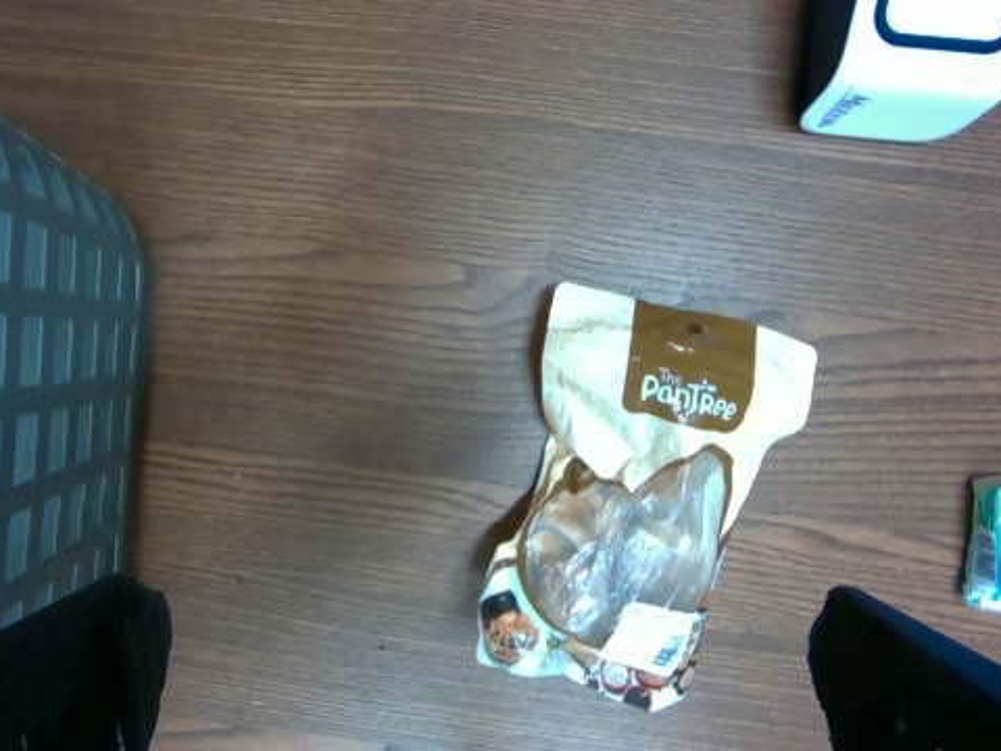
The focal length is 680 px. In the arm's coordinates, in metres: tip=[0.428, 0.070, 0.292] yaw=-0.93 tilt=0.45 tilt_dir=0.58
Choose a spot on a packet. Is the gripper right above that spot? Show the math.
Packet: pixel (674, 384)
Where the gripper would land: (465, 430)
Gap right in the picture ~ 0.109 m
Gap up in the picture ~ 0.029 m
Picture right, in the arm's axes = (cos(yaw), sin(yaw)) = (cos(-0.93), sin(-0.93)) = (0.598, -0.802)
Picture up, in the arm's axes = (-sin(yaw), cos(yaw)) = (0.802, 0.598)
Move = gap right * picture right + gap up * picture up = 0.109 * (0.598, -0.802) + 0.029 * (0.802, 0.598) = (0.088, -0.070) m
New position = tip + move = (0.428, 0.070) + (0.088, -0.070) = (0.516, 0.000) m
Length of the move = sqrt(0.088**2 + (-0.070)**2) = 0.112 m
Lined up (within 0.02 m)? 0.112 >= 0.02, so no
